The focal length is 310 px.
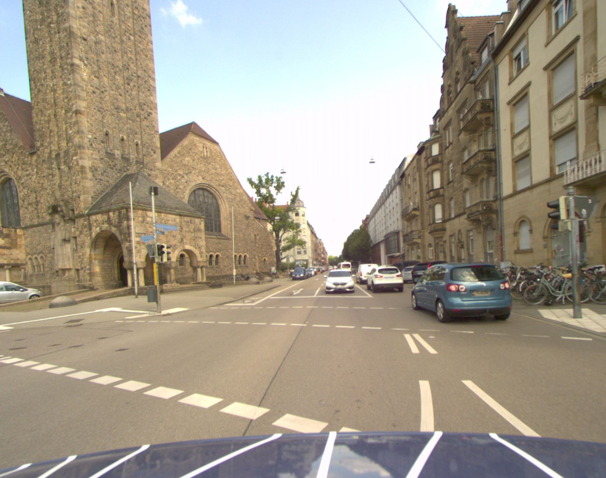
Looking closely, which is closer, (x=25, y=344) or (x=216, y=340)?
(x=216, y=340)

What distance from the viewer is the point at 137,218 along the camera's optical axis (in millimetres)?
25094

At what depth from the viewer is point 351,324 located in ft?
29.0

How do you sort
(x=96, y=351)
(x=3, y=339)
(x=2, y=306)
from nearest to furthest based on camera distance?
(x=96, y=351) → (x=3, y=339) → (x=2, y=306)

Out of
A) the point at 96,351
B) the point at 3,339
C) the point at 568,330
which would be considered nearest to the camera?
the point at 568,330

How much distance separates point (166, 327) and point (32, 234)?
29284 millimetres

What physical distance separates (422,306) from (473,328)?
2132 millimetres

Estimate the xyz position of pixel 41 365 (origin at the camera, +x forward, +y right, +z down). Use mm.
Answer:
(6702, -5285, 2634)

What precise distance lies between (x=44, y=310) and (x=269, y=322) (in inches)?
638

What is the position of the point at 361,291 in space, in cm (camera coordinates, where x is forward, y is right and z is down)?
(2047, 403, 358)

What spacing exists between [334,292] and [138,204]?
55.7 feet

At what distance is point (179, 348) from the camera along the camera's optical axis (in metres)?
7.38

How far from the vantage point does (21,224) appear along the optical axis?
34510 millimetres

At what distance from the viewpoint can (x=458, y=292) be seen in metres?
6.74

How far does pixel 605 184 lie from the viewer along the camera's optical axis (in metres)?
12.4

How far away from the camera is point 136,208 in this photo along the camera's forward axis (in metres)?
25.1

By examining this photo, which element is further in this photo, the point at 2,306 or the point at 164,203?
the point at 164,203

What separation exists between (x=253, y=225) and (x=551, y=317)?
4259cm

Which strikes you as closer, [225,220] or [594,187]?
[594,187]

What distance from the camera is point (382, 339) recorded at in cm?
685

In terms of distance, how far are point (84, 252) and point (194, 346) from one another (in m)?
25.0

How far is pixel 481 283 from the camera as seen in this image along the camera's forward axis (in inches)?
262

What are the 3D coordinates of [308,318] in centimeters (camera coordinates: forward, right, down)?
(1051, 27, 275)
